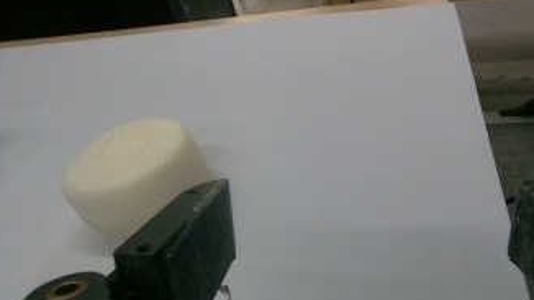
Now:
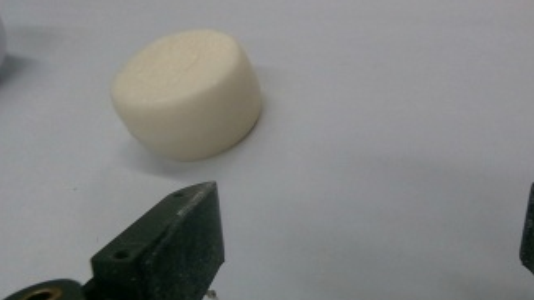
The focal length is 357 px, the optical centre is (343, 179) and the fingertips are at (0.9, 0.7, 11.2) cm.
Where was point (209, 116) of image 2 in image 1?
[157, 194]
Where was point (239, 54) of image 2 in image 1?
[185, 136]
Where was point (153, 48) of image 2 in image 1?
[104, 138]
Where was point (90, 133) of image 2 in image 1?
[40, 225]
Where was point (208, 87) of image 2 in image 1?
[156, 167]
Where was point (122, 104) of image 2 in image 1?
[72, 191]
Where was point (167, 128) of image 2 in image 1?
[117, 209]
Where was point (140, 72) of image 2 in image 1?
[90, 161]
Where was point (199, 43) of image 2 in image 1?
[147, 130]
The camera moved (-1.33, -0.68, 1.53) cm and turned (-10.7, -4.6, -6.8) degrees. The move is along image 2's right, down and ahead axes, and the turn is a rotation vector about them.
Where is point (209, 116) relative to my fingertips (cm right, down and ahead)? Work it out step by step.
Match in image 1: (157, 194)
Lens distortion: small
With the camera's turn undone = (157, 194) rotated by (10.7, 4.6, 6.8) degrees = (193, 108)
Shift in x = 193 - 209 = -16 px
Pixels from centre = 193 - 343 = -150 px
Depth = (focal length * move right - pixels from centre * move ahead) / shift = (357 * (-1.33) - (-150) * 1.53) / (-16) = (-474.81 - (-229.5)) / (-16) = -245.31 / (-16) = 15.3 cm
Right of the camera = (x - centre x) * depth / focal length = (209 - 343) * 15.3 / 357 = -5.7 cm
Down from the camera = (y - centre y) * depth / focal length = (116 - 179) * 15.3 / 357 = -2.7 cm
From the fingertips = (right, down, depth) - fingertips = (-5.7, -2.7, 15.3) - (0.9, 0.7, 11.2) = (-6.6, -3.4, 4.1) cm
Would the fingertips close on that exact spot? no
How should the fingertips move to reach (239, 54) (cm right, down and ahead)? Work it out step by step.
Match in image 1: (185, 136)
Lens distortion: small
With the camera's turn undone = (185, 136) rotated by (10.7, 4.6, 6.8) degrees = (222, 51)
Shift in x = 222 - 239 = -17 px
Pixels from centre = 222 - 343 = -121 px
Depth = (focal length * move right - pixels from centre * move ahead) / shift = (357 * (-1.33) - (-121) * 1.53) / (-17) = (-474.81 - (-185.13)) / (-17) = -289.68 / (-17) = 17.0 cm
Right of the camera = (x - centre x) * depth / focal length = (239 - 343) * 17.0 / 357 = -5.0 cm
Down from the camera = (y - centre y) * depth / focal length = (54 - 179) * 17.0 / 357 = -6.0 cm
From the fingertips = (right, down, depth) - fingertips = (-5.0, -6.0, 17.0) - (0.9, 0.7, 11.2) = (-5.9, -6.7, 5.8) cm
Would the fingertips close on that exact spot? no
